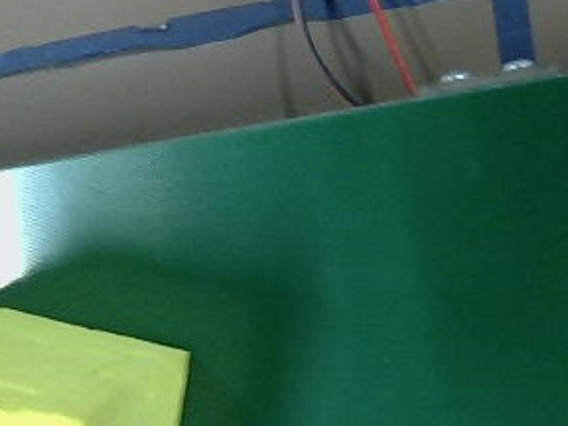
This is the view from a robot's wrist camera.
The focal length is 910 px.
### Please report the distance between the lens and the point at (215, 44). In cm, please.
Its depth is about 29.2 centimeters.

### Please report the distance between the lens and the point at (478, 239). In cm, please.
Its depth is about 20.6 centimeters.

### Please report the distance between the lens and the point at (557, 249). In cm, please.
Its depth is about 20.2 centimeters.

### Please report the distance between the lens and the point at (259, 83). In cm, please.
Its depth is about 28.9 centimeters.

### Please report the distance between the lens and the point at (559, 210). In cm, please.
Its depth is about 20.2 centimeters.

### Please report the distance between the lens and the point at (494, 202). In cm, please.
Its depth is about 20.4 centimeters.

